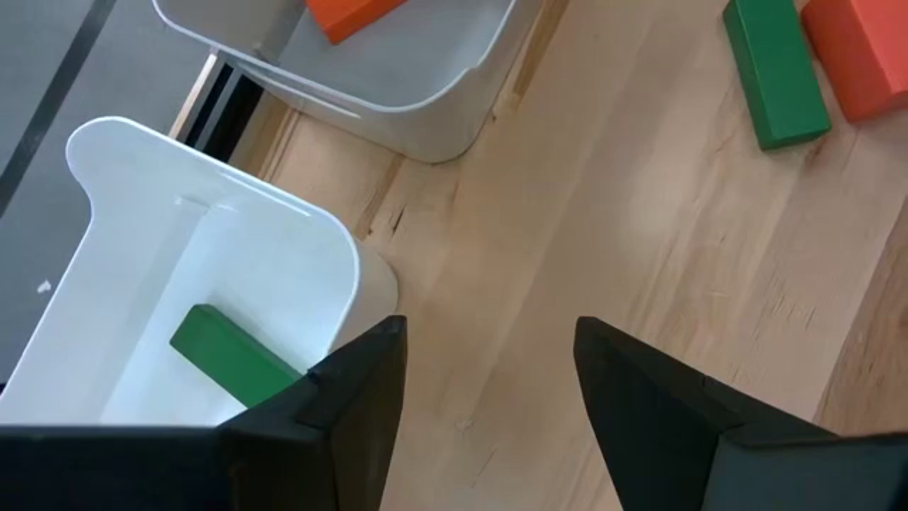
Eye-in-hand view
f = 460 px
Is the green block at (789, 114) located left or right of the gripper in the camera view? right
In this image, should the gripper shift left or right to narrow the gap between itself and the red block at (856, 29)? right
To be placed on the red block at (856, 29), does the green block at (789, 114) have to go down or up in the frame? up
